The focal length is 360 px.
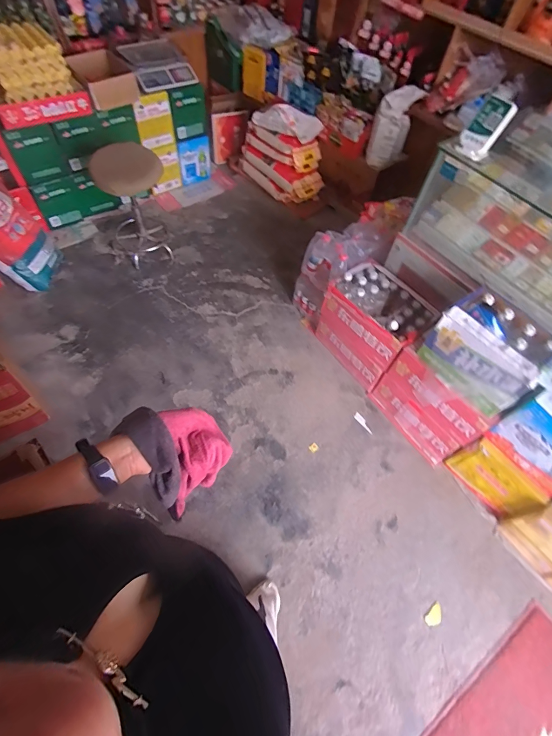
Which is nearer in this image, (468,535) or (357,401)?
(468,535)

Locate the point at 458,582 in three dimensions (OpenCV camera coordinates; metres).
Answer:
(0.630, 0.739, 1.246)

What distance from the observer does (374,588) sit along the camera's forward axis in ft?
4.073

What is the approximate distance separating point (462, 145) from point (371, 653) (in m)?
1.595

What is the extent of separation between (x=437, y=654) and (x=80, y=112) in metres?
2.540

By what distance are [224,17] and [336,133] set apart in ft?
3.331

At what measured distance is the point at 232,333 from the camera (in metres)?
1.727

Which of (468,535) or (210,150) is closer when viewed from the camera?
(468,535)

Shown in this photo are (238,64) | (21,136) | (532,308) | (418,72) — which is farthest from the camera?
(238,64)

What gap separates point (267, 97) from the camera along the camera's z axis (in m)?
2.056

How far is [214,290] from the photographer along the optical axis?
1.845 m

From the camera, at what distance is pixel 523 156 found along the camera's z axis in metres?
1.237

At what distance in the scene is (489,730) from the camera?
105.3 centimetres

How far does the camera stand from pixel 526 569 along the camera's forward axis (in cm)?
126.8

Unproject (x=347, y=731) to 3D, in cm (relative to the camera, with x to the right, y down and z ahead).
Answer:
(20.8, 105.0, 104.4)

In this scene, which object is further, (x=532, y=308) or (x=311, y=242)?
(x=311, y=242)

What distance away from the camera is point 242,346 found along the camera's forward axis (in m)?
1.699

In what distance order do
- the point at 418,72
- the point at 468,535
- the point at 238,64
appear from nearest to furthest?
the point at 468,535 → the point at 418,72 → the point at 238,64

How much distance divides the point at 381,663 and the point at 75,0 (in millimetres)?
3090

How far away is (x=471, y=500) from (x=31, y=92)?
2.361m

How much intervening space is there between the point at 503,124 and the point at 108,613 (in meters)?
1.355

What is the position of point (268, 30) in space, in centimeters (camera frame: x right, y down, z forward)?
(-3.9, -183.7, 196.3)

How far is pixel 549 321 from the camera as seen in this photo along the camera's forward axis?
1124mm
